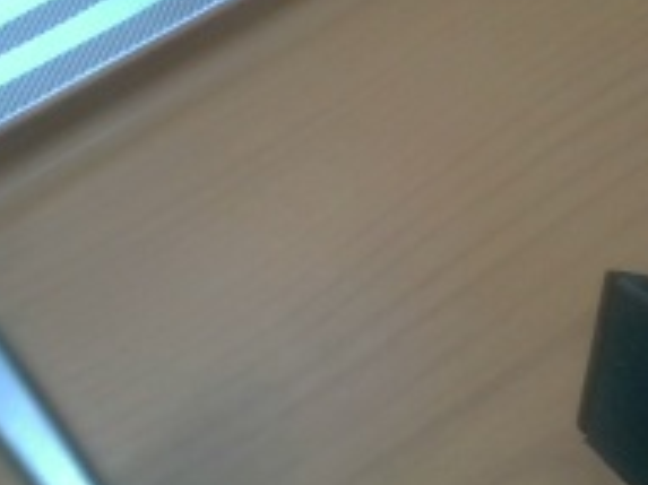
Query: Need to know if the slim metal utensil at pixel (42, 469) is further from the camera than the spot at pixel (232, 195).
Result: No
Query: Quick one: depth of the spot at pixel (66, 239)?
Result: Approx. 0.171 meters
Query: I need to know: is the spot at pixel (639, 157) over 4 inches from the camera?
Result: Yes
